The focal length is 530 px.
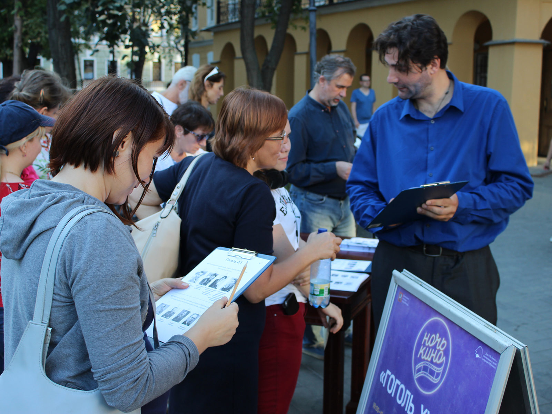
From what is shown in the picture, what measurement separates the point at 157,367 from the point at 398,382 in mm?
1142

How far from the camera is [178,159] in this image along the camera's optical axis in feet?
13.1

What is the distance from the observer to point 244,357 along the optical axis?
6.78ft

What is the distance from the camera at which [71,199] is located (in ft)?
3.97

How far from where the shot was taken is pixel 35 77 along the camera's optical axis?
346cm

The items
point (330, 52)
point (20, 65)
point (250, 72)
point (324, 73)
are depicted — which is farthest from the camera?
point (330, 52)

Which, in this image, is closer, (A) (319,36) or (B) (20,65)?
(B) (20,65)

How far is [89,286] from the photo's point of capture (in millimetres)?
1129

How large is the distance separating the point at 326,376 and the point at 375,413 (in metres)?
0.74

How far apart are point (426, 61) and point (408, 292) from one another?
105 cm

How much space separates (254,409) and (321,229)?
80cm

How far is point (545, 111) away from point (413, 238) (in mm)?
14017

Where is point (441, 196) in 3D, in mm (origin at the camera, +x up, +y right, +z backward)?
(46, 692, -2211)

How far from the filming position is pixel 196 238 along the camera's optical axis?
2.11m

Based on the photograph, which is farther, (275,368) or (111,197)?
(275,368)

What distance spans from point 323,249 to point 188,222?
1.90 feet

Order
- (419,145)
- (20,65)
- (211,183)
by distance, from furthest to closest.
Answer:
(20,65), (419,145), (211,183)

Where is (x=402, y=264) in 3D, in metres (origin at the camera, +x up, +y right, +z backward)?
(-0.27, 0.60, -2.52)

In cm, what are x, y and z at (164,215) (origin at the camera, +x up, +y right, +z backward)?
(-3, -45, -213)

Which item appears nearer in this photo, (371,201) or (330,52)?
(371,201)

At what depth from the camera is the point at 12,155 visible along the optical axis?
2389mm

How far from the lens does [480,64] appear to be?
51.3 feet

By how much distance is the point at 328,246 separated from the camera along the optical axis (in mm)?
2260
